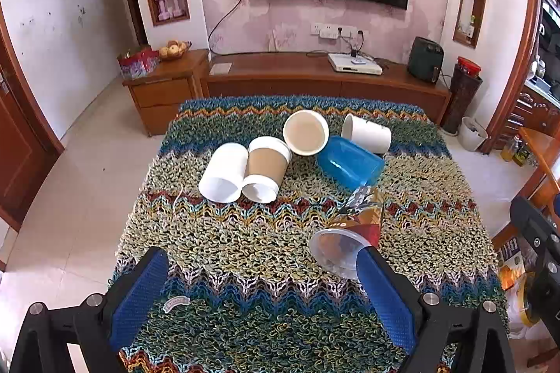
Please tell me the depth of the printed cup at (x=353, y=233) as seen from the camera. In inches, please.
9.5 in

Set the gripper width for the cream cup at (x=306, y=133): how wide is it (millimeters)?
73 mm

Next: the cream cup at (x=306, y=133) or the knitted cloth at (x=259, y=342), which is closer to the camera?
the knitted cloth

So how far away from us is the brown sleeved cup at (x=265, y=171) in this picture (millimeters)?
338 mm

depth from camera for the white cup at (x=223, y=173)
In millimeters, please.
345 mm

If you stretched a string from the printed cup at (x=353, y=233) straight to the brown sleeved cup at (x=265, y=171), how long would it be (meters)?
0.152 m

